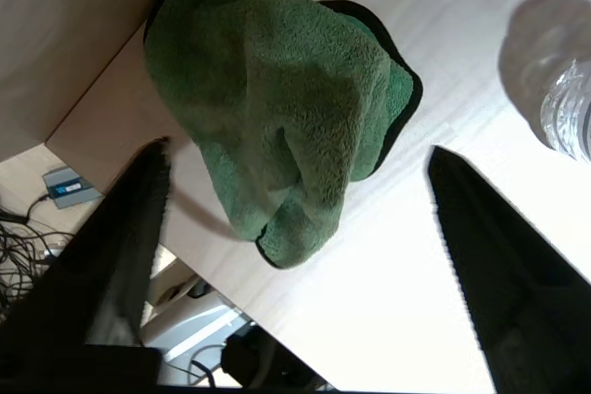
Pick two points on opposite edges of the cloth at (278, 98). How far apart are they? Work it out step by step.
Real size ≈ 13.5 cm
Opposite edges: (195, 144), (390, 38)
Size in pixels = √((390 - 195)² + (144 - 38)²) = 222 px
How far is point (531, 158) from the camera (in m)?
0.288
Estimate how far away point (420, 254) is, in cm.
31.2
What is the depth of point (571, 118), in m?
0.238
